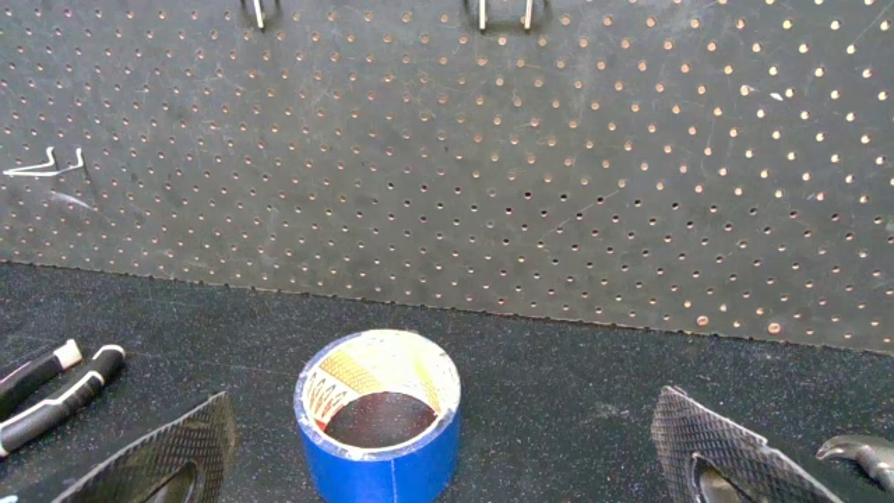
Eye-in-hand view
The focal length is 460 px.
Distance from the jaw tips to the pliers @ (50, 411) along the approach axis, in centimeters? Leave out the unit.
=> 11.9
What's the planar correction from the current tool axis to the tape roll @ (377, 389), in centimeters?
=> 4.5 left, then 13.7 down
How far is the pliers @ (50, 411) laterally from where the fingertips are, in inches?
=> 9.4 left
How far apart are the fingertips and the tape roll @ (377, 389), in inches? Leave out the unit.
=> 7.9
